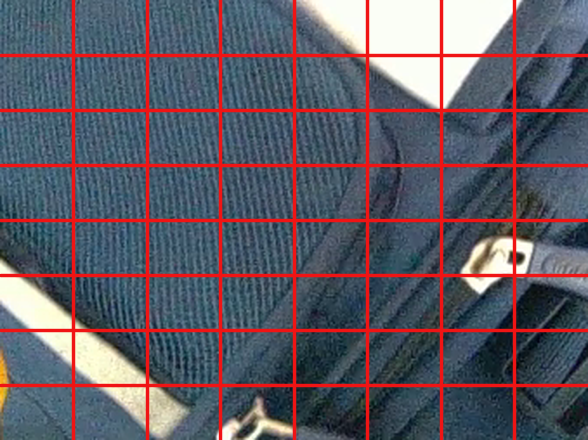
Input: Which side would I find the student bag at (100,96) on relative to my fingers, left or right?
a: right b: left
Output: b
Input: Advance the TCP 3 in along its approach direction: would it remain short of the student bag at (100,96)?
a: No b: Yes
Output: b
